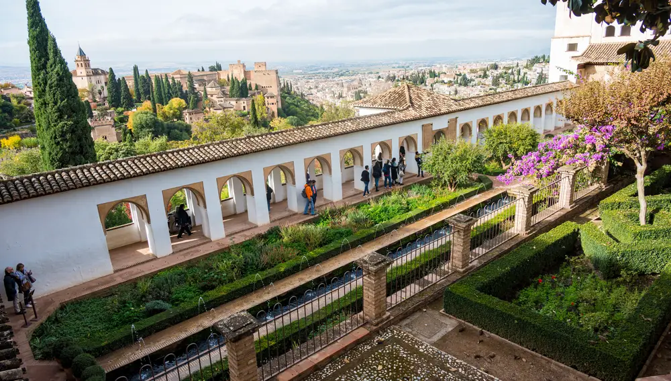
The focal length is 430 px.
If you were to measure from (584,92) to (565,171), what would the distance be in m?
2.39

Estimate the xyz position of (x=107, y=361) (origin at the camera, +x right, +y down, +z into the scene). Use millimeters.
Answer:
(-4264, 3190, 8117)

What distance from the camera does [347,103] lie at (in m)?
68.9

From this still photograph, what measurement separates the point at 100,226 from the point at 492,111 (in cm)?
1965

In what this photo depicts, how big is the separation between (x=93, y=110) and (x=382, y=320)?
77934 millimetres

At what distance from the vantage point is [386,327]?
7.61m

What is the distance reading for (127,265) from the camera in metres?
12.2

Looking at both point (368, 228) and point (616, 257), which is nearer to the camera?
point (616, 257)

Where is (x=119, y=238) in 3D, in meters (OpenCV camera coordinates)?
(-6.77, 1.49, 13.58)

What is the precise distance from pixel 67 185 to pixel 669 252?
13.5m

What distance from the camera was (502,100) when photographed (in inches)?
925

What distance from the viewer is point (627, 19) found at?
398cm

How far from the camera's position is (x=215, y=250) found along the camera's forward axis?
12.8 meters

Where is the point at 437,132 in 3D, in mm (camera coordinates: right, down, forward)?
(4915, -2822, 20969)

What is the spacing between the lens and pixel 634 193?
511 inches

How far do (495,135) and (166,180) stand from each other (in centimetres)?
1447

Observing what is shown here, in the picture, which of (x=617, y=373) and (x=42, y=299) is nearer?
(x=617, y=373)

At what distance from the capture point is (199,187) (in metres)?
13.2

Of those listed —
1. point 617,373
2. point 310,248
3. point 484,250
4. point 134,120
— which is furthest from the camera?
point 134,120

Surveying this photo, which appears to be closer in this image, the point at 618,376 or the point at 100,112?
the point at 618,376

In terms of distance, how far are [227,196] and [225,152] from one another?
6451mm

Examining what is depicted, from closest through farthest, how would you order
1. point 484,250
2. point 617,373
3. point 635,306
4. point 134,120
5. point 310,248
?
point 617,373
point 635,306
point 484,250
point 310,248
point 134,120

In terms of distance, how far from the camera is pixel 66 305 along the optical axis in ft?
33.3
